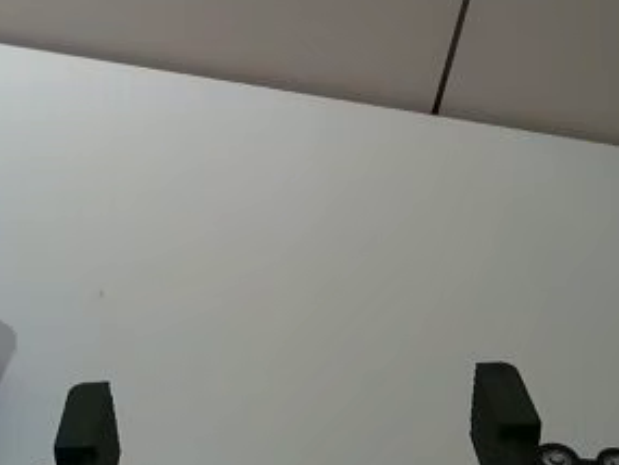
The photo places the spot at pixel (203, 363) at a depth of 357 millimetres.
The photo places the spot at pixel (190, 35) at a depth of 539 millimetres.
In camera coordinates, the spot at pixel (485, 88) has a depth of 552 millimetres.
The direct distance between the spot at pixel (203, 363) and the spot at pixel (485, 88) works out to 290 millimetres.
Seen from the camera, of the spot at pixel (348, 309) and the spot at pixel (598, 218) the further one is the spot at pixel (598, 218).
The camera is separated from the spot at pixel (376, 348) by 381 millimetres.
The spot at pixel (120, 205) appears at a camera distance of 427 millimetres.
